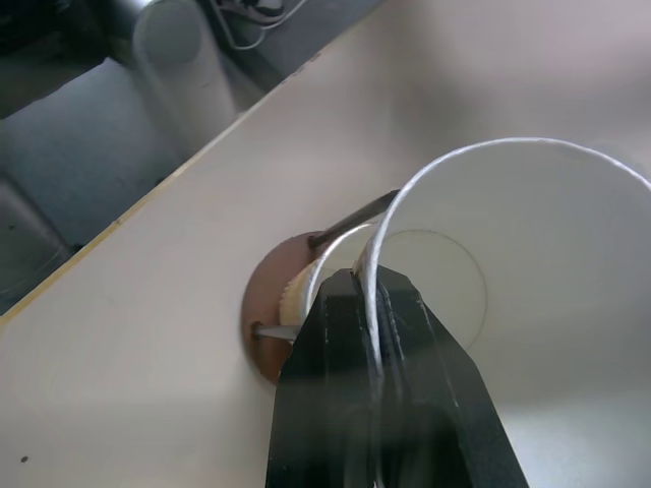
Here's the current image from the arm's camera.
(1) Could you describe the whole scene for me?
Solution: Seen from above, black gripper jaws meet the rim of a white cup over a pale table. Behind them is a brown round base with metal-looking posts and a white-rimmed item in it. Past the table's yellowish edge, there is a darker area with grey objects and a light-coloured cable.
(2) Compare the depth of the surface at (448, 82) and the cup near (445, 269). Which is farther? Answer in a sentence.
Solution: The surface at (448, 82) is the more distant one.
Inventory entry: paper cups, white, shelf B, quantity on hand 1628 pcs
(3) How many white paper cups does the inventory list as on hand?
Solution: 1628 pcs
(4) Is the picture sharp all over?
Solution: No, it's somewhat blurry.
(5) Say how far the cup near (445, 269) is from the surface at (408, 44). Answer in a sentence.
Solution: They're about 0.231 meters apart.
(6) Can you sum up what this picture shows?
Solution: A dark gripper is at the rim of a white cup above a pale tabletop, with a round brown base with upright posts beyond it.
